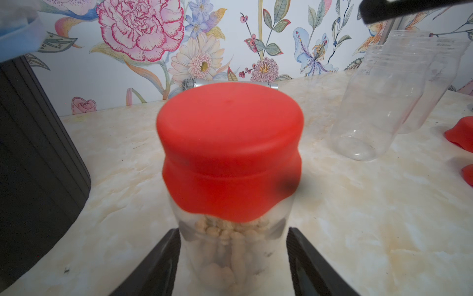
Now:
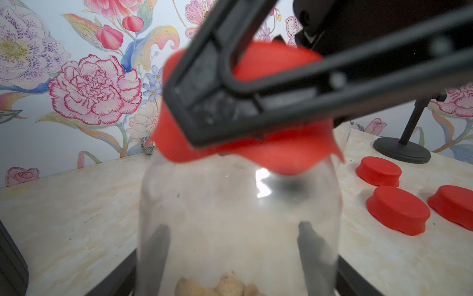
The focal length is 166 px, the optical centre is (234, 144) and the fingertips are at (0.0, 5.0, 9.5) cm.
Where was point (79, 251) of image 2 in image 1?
[130, 170]
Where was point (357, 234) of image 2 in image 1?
[446, 203]
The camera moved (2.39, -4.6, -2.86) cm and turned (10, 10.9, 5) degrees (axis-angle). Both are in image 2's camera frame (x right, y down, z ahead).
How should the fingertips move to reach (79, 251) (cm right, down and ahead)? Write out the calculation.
Same point in image 1: (130, 170)
Lens distortion: small, but non-square pixels can throw off triangulation
Depth by eye ≈ 21.4 cm
Right of the camera ≈ -20.0 cm
Down from the camera ≈ 13.1 cm
Offset = (right, down, depth) − fingertips = (-20.0, 13.1, 21.4) − (0.0, 5.0, 9.5) = (-20.0, 8.1, 11.9) cm
Between the fingers? no
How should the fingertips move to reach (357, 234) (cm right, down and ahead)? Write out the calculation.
Same point in image 1: (446, 203)
Lens distortion: small
Without the rotation = (446, 203) rotated by (-10, -10.9, -5) degrees = (392, 207)
Parallax in x = 392 − 357 = 35 px
Pixels from centre = 392 − 234 = 158 px
Depth = (focal length × move right − pixels from centre × move ahead) ÷ parallax = (166 × 2.39 − 158 × (-2.86)) ÷ 35 = (396.74 − (-451.88)) ÷ 35 = 848.62 ÷ 35 = 24.2 cm
Right of the camera ≈ 18.0 cm
Down from the camera ≈ 12.3 cm
Offset = (right, down, depth) − fingertips = (18.0, 12.3, 24.2) − (0.0, 5.0, 9.5) = (18.0, 7.3, 14.7) cm
Between the fingers? no
